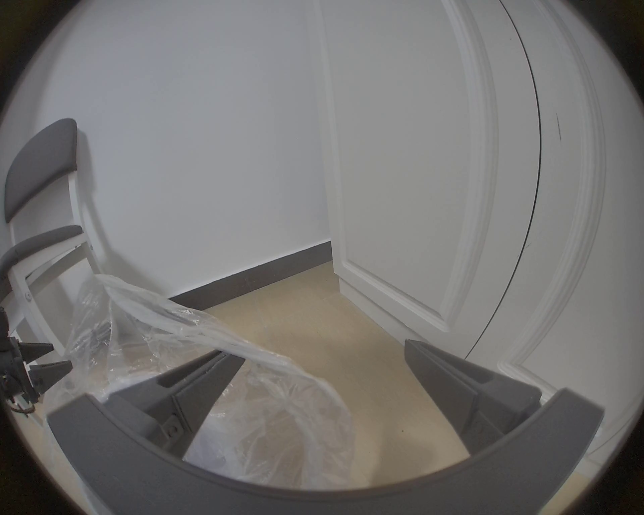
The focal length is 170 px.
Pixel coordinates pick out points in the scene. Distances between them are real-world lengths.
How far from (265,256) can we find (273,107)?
0.509m

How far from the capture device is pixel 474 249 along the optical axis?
0.545 ft

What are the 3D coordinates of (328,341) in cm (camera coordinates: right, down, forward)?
(1.9, 21.2, 41.3)

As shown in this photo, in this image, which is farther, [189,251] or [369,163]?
[189,251]

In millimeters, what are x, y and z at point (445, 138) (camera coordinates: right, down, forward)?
(143, -137, 149)

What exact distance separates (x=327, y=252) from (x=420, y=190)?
55.6 centimetres

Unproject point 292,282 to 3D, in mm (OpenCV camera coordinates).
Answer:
(-112, 94, 662)

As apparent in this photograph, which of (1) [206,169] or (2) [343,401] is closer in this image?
(2) [343,401]

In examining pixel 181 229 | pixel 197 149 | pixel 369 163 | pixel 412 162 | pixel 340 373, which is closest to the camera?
pixel 412 162

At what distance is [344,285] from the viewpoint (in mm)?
526

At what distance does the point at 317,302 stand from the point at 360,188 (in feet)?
1.220

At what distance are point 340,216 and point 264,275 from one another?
383mm

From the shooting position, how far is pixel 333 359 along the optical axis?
36.7 centimetres

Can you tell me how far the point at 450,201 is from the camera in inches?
6.93

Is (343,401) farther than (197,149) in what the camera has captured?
No

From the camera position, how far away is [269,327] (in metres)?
0.471

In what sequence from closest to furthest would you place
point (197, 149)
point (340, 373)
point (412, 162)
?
point (412, 162) < point (340, 373) < point (197, 149)

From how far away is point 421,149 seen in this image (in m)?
0.181

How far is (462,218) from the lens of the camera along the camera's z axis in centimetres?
16.8

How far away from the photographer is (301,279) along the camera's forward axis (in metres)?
0.673

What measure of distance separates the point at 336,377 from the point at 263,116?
73.7 cm

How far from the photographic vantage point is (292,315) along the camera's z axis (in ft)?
1.655

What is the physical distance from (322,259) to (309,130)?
50.5 centimetres
